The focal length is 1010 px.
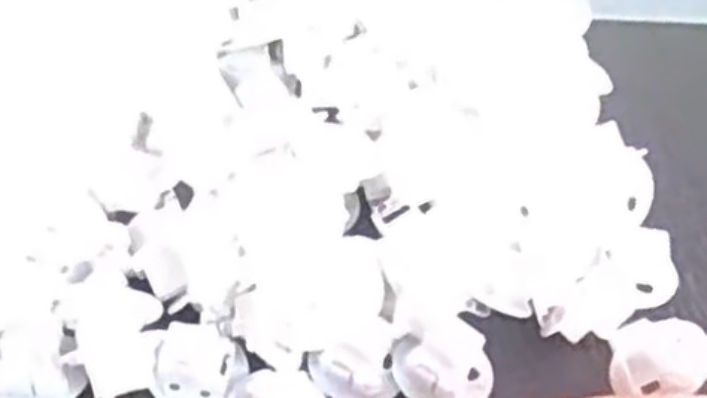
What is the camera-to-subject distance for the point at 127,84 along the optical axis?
1.269 feet

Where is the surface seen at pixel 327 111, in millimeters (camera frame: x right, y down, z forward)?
(-10, -33, 381)

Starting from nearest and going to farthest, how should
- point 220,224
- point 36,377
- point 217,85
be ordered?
1. point 36,377
2. point 220,224
3. point 217,85

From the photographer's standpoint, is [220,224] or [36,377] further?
[220,224]

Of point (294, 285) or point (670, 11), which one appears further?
point (670, 11)

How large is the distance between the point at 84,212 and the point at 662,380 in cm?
20.1

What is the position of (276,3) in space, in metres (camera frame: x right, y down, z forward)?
(-0.031, -0.078, 0.403)

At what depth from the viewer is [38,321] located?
1.038ft

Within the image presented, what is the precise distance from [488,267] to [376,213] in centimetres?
4.2

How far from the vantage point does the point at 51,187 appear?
1.149 ft

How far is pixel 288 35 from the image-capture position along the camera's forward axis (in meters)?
0.399

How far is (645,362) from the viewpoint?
0.333 m

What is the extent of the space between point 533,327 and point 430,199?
0.056 m

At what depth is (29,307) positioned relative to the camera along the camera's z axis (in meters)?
0.318

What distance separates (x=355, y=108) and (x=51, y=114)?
0.113m

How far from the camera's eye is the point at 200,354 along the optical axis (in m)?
0.322

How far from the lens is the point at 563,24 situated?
40.1 centimetres

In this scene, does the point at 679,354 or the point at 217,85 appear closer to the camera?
the point at 679,354

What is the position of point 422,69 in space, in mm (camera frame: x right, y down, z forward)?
(27, -50, 389)

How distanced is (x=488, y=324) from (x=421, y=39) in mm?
123

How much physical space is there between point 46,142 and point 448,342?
0.524 ft

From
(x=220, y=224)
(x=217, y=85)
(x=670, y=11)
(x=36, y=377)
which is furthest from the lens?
(x=670, y=11)

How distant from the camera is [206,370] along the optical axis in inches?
12.66
